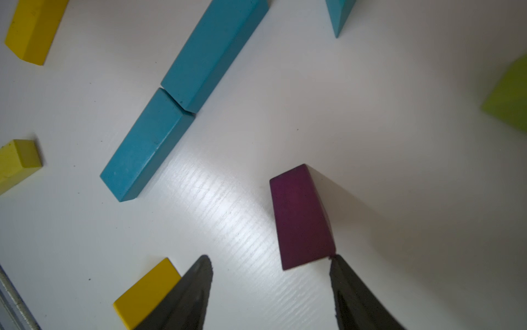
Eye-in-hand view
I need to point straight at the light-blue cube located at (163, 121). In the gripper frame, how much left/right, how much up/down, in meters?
0.079 m left; 0.051 m up.
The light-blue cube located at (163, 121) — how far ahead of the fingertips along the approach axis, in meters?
0.073 m forward.
